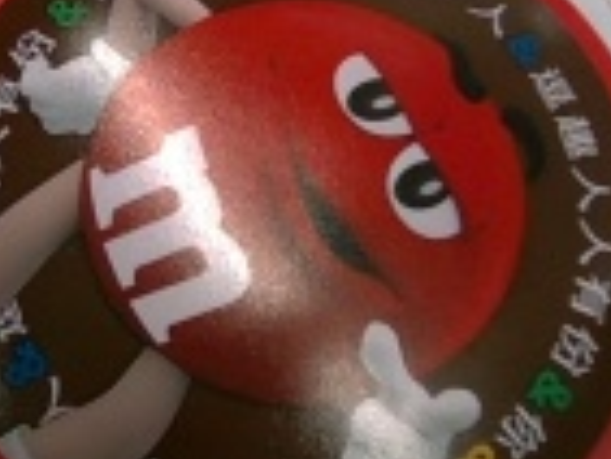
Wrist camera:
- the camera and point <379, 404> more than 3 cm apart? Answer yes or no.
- yes
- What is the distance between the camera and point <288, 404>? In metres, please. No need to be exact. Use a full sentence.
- Seen from the camera, point <288, 404> lies at a depth of 0.07 m.
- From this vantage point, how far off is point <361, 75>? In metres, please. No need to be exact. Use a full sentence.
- Point <361, 75> appears at a camera distance of 0.08 m.
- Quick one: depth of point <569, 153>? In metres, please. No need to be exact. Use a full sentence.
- The range from the camera to point <569, 153> is 0.08 m.
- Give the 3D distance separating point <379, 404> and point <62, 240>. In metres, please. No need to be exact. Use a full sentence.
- The distance separating point <379, 404> and point <62, 240> is roughly 0.03 m.
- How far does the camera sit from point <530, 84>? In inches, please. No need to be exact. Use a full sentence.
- Along the camera's viewing axis, point <530, 84> is 3 in out.
